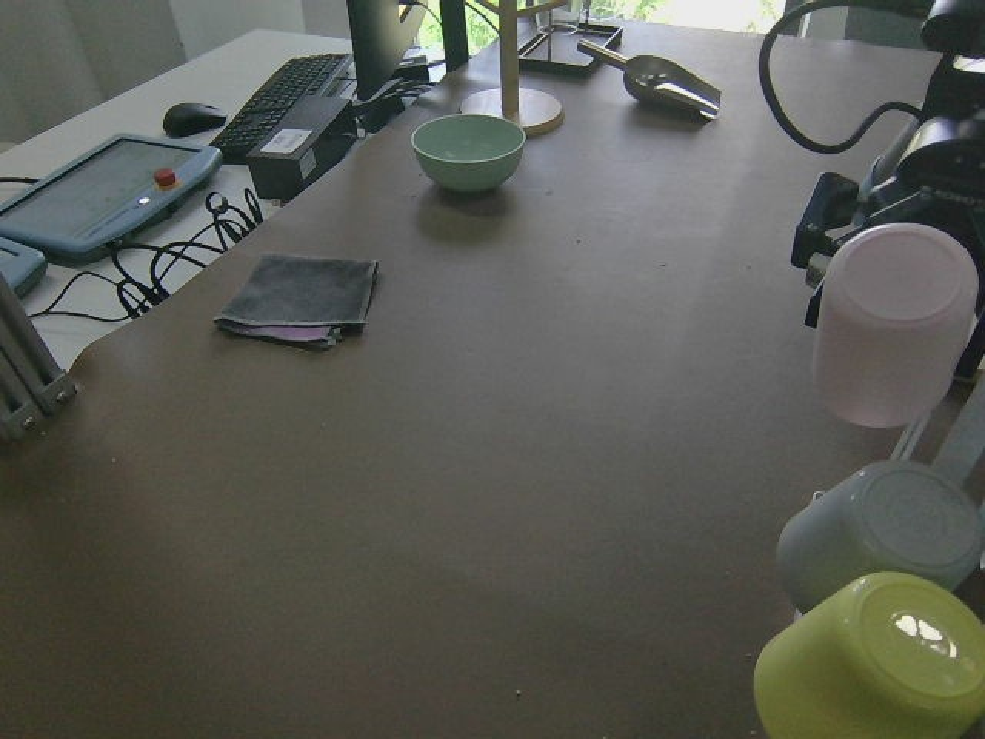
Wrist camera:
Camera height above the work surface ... 41.0 cm
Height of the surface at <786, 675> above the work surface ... 11.5 cm
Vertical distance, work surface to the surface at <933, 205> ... 22.1 cm
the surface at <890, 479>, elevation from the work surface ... 16.4 cm
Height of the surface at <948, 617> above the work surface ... 16.0 cm
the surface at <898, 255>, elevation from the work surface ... 24.4 cm
